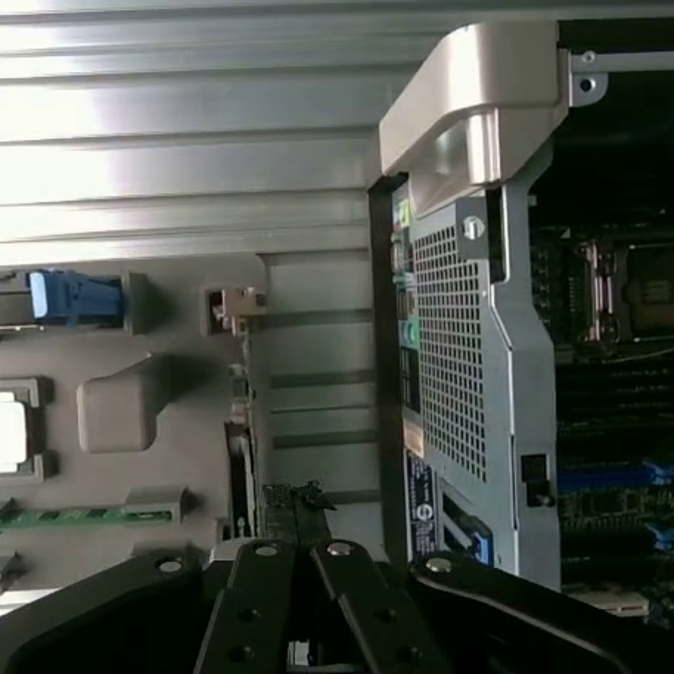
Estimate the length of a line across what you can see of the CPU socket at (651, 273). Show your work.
Real size: about 7.4 cm
Edge pixels: (650, 231), (655, 348)
Size in the image = sqrt((655 - 650)^2 + (348 - 231)^2) = 117 px
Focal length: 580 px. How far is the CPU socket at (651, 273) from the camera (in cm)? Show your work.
Distance = focal length * real size / size in the image = 580 * 7.4 / 117 = 36.7 cm
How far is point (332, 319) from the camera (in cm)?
37.9
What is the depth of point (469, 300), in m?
0.25
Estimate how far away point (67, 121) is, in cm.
37.0
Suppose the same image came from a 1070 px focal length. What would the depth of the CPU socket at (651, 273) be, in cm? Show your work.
Distance = focal length * real size / size in the image = 1070 * 7.4 / 117 = 67.7 cm
